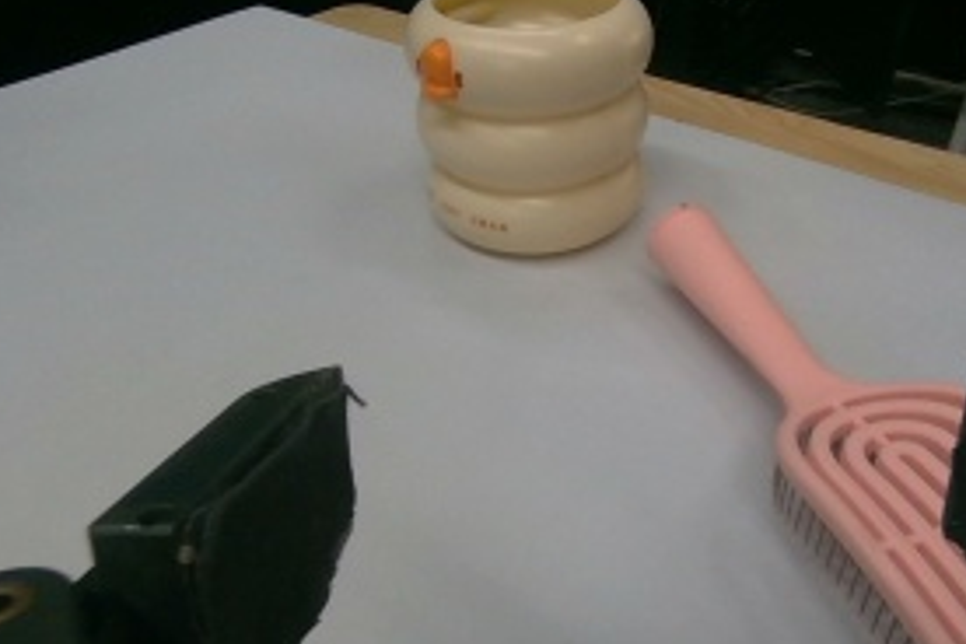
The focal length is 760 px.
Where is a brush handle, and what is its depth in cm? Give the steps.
Pixel: (694, 253)
Edge pixels: (719, 331), (767, 291)
Span in pixels = √((767 - 719)² + (331 - 291)²) = 62 px
True span ≈ 2.2 cm
Distance from the camera = focal length · true span / span in pixels = 760 · 2.2 / 62 = 27.0 cm
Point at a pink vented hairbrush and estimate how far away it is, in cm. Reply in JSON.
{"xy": [866, 442], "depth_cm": 22.3}
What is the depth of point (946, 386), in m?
0.234
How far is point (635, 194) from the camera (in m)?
0.351
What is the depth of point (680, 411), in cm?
27.1
